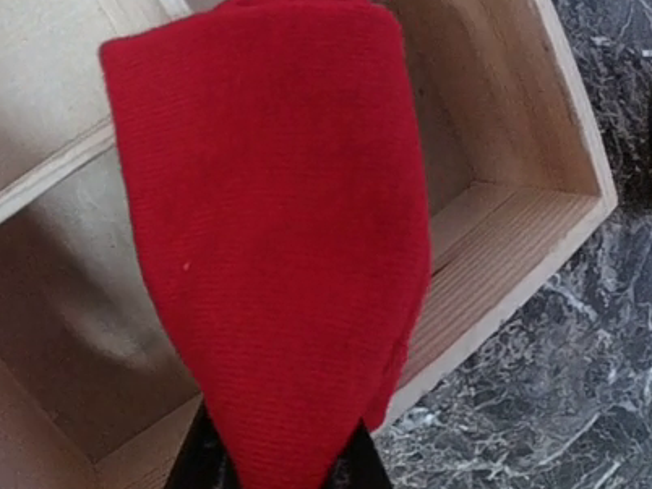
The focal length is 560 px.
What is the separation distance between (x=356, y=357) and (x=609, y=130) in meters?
0.198

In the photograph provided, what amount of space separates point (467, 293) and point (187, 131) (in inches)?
3.38

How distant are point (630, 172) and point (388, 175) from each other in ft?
0.673

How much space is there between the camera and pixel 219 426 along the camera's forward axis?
0.207 feet

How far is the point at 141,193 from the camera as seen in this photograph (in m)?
0.067

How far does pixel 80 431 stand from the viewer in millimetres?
133

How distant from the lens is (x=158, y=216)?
0.066 m

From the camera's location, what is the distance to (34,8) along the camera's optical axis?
0.364ft

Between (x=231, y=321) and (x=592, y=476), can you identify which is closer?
(x=231, y=321)

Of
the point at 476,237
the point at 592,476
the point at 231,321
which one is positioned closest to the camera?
the point at 231,321

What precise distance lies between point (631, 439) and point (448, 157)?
0.696 feet

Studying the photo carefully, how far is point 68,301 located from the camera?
0.417 ft

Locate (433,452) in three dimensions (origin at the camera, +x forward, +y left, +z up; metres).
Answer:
(0.195, -0.041, -0.077)

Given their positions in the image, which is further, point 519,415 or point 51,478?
point 519,415

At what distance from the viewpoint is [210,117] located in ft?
0.212

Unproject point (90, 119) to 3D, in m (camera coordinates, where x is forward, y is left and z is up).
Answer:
(0.122, 0.056, 0.030)

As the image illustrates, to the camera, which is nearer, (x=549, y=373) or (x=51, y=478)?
(x=51, y=478)

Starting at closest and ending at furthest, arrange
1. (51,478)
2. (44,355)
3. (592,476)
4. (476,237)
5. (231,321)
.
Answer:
(231,321) → (51,478) → (44,355) → (476,237) → (592,476)

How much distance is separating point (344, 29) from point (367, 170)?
0.057 feet

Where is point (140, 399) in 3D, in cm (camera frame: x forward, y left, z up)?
(13.9, 4.9, -4.2)

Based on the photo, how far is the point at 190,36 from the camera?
0.066m

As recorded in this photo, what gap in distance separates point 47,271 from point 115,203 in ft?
0.079

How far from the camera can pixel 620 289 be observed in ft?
0.758
